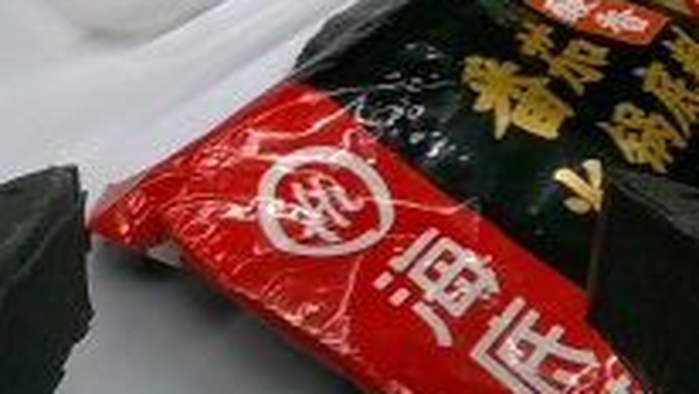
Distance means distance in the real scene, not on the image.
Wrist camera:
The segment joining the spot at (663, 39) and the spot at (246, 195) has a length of 4.5 in.
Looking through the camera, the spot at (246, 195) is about 5.6 in away.
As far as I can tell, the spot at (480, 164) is 6.0 in from the camera.
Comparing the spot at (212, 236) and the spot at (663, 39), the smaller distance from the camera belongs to the spot at (212, 236).
